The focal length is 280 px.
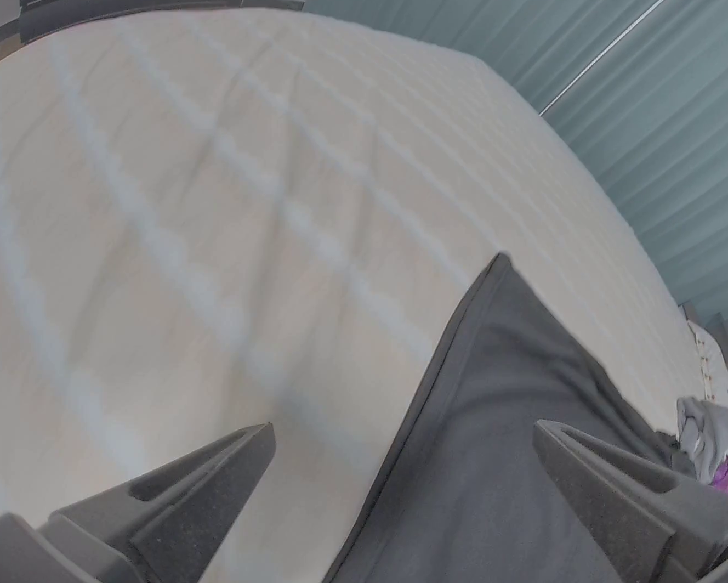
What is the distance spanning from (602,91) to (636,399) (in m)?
1.306

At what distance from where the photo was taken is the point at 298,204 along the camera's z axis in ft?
0.611

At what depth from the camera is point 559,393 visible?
0.204m

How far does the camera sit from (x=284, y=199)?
0.184 meters

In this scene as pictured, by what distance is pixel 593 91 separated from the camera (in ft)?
2.684

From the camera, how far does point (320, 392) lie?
0.143 meters

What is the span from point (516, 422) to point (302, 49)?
1.516ft

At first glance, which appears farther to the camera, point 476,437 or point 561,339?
point 561,339

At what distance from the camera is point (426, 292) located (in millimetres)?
200

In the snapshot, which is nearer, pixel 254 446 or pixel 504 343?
pixel 254 446

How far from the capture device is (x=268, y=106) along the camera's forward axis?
0.218 meters

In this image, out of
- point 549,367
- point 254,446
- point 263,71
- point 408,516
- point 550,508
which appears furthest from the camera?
point 263,71

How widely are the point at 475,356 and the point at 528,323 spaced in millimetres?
77

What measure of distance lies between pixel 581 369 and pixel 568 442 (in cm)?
23.1

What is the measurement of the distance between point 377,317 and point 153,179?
165 mm

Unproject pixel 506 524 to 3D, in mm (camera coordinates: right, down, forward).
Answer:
(86, 151, 135)

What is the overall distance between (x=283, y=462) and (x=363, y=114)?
307 millimetres

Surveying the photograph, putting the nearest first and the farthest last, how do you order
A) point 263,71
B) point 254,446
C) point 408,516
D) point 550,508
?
point 254,446
point 408,516
point 550,508
point 263,71

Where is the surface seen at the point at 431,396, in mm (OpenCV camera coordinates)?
(40, 64, 163)

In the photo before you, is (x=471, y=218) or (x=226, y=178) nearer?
(x=226, y=178)

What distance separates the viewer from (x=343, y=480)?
0.128 metres

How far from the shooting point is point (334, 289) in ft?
0.561

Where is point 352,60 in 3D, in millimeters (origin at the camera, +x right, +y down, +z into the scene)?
(-26, -324, 335)
